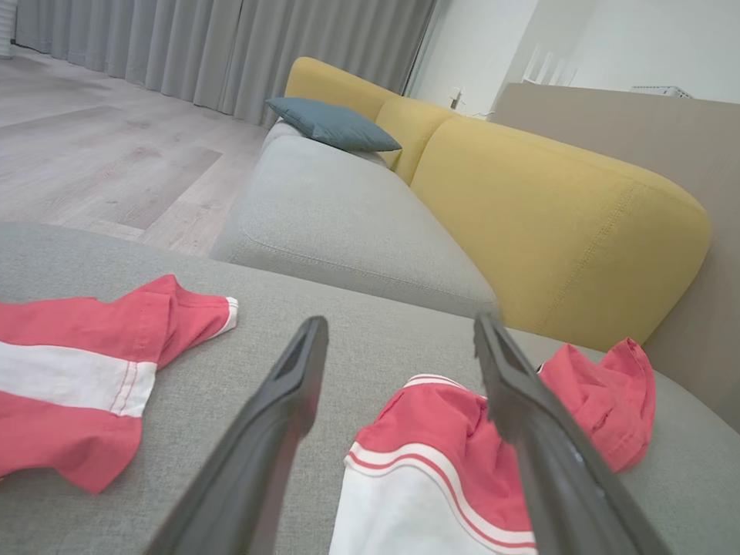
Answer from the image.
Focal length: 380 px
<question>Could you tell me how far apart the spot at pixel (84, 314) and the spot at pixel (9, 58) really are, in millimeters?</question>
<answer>3462 mm</answer>
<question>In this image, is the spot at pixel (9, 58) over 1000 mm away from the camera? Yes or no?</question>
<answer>Yes</answer>
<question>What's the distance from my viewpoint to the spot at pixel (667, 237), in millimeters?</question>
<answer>656 mm</answer>
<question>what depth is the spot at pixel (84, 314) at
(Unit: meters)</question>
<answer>0.263 m</answer>
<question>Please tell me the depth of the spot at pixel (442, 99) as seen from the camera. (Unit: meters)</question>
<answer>2.525 m</answer>
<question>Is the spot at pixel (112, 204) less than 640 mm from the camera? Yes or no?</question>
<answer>No</answer>
